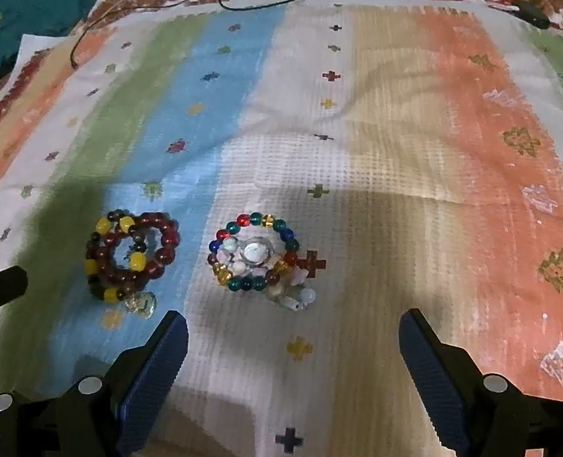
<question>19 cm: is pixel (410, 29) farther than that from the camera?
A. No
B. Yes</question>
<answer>B</answer>
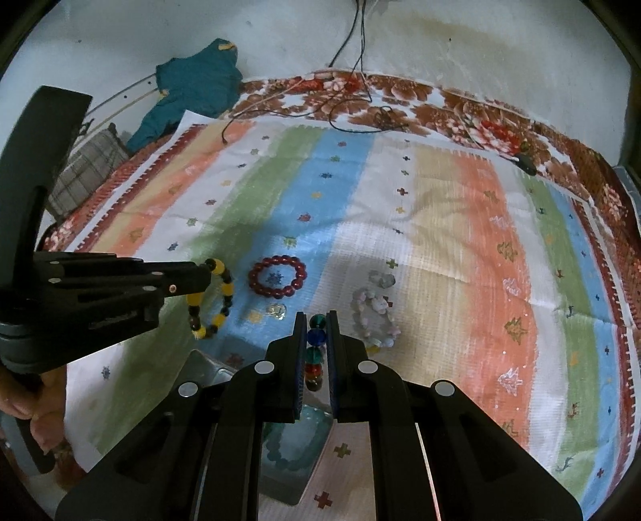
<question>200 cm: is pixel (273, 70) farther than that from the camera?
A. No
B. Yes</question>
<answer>A</answer>
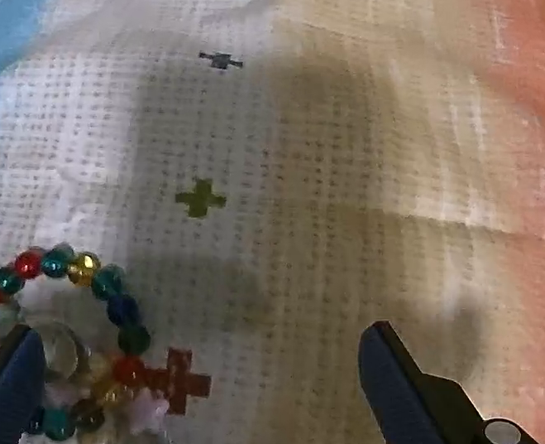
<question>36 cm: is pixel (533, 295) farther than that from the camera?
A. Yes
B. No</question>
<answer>B</answer>
